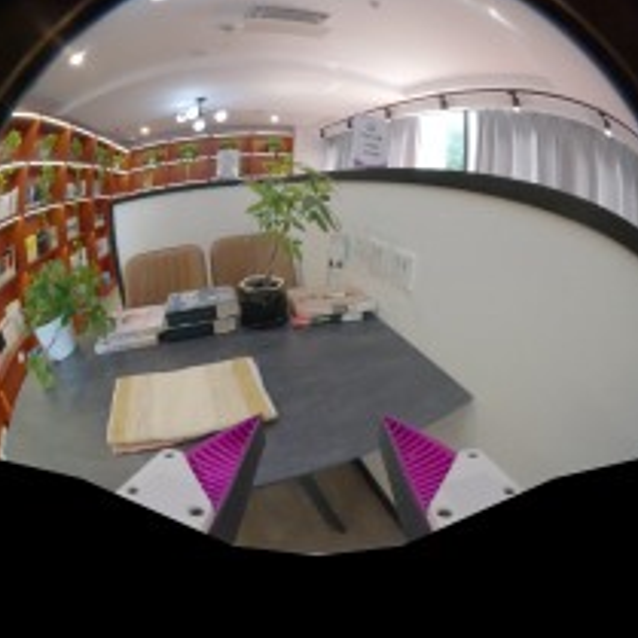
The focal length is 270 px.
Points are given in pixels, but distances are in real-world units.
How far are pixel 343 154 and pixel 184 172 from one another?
8.917 feet

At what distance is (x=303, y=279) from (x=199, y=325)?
32.13 inches

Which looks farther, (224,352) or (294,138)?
(294,138)

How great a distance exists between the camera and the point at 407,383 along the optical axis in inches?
21.53

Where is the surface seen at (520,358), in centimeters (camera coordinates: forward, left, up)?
(37.8, -36.7, -7.4)

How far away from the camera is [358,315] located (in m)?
0.787

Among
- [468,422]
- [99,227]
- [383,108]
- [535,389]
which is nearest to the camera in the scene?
[535,389]

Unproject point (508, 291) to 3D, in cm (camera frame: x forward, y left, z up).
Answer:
(39.0, -34.1, 4.8)

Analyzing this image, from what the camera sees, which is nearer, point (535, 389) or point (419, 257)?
point (535, 389)

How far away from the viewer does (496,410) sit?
43.6 cm

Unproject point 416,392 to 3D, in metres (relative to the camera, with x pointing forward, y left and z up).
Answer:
(0.520, -0.204, -0.154)

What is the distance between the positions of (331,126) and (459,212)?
4.162m

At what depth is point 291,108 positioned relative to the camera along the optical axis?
277.5cm

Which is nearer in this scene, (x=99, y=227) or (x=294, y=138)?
(x=99, y=227)

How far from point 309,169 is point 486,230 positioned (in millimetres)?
448

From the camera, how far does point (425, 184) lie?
509mm

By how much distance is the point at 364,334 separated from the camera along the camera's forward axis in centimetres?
72.1

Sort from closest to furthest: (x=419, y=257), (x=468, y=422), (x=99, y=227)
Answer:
(x=468, y=422) → (x=419, y=257) → (x=99, y=227)

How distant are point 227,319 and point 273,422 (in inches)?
13.81

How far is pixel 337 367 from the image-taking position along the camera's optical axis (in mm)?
590

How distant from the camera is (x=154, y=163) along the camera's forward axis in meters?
3.344

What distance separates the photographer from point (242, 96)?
2.188 m

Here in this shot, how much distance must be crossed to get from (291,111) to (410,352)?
3.845 metres
